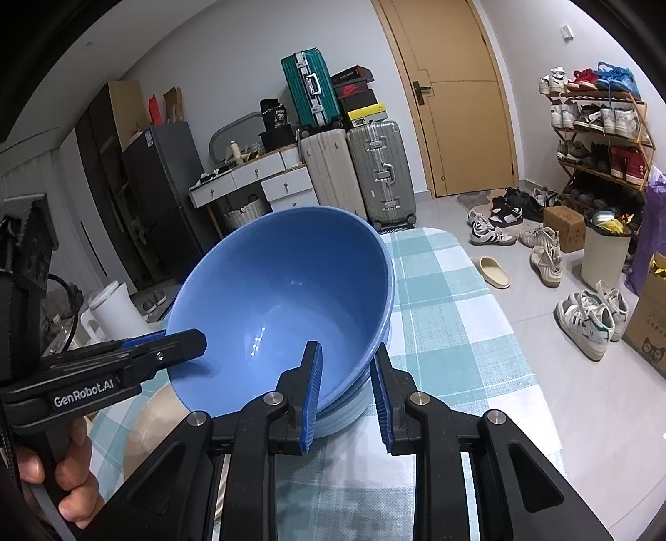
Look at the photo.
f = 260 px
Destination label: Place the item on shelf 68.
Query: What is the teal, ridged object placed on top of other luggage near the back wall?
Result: A teal suitcase
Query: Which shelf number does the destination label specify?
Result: The label specifies shelf 68.
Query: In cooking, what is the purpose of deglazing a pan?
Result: To loosen browned bits for flavour
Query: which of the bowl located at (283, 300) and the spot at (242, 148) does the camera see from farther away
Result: The spot at (242, 148).
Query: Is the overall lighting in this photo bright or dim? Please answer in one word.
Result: Bright
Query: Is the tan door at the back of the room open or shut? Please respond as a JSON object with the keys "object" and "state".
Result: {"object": "door", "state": "shut"}
